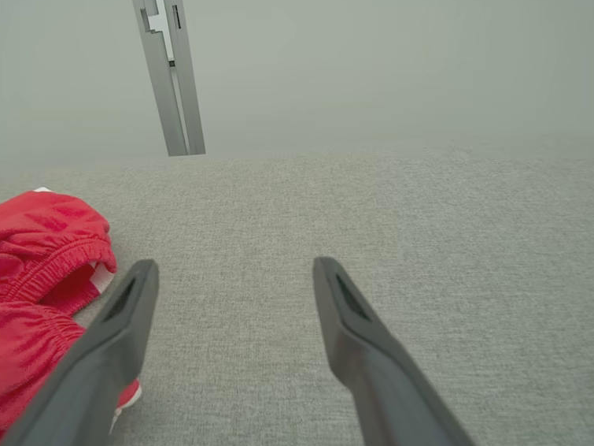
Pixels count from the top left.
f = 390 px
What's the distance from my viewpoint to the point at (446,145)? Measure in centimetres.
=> About 43.3 centimetres.
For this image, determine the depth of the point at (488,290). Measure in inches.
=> Its depth is about 9.6 inches.
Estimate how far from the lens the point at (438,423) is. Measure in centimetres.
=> Maybe 6.7 centimetres.
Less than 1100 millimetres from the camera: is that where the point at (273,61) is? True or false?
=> true
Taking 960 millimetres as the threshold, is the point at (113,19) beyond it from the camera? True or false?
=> false
